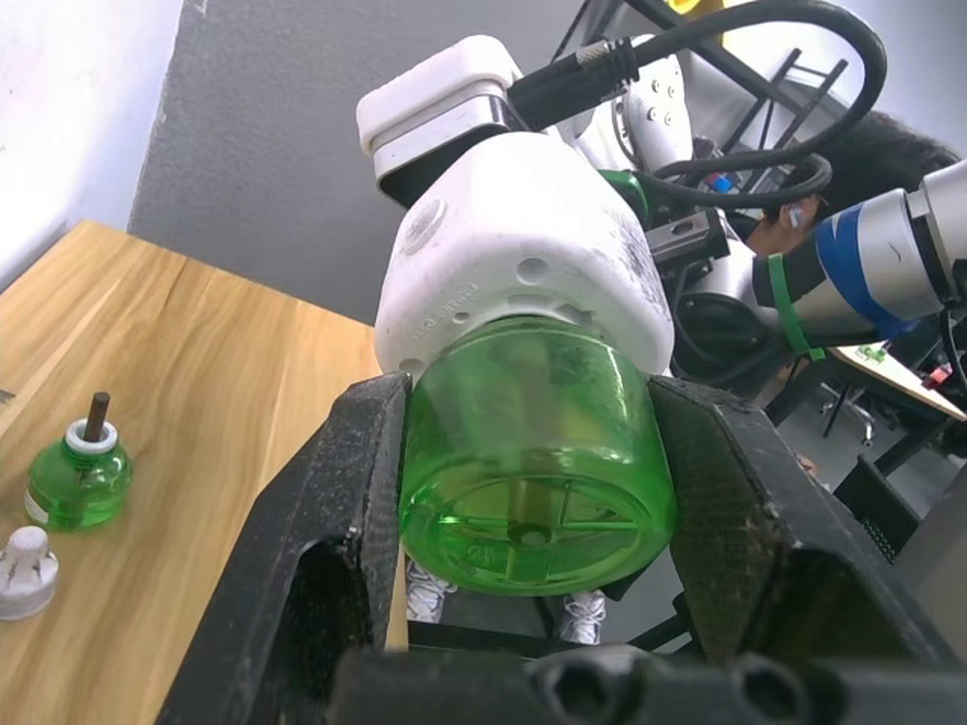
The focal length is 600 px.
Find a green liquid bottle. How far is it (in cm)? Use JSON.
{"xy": [534, 452], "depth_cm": 8.1}
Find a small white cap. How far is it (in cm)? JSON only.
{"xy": [24, 571], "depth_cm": 19.1}
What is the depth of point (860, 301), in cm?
30.0
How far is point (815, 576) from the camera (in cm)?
6.3
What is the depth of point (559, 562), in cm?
9.3
